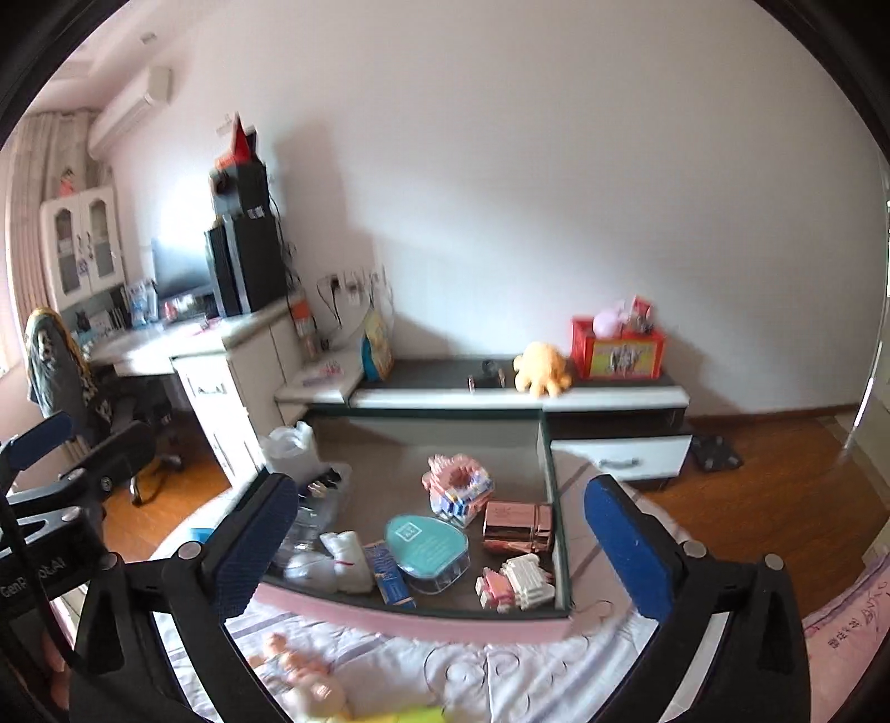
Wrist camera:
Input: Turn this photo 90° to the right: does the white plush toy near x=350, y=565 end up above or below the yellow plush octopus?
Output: above
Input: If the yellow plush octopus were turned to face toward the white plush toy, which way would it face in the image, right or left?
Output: left
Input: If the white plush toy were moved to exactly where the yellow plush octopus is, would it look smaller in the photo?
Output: yes
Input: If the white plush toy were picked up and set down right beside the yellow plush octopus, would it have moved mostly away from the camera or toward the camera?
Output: away from the camera
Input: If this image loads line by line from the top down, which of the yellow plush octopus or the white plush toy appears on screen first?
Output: the yellow plush octopus
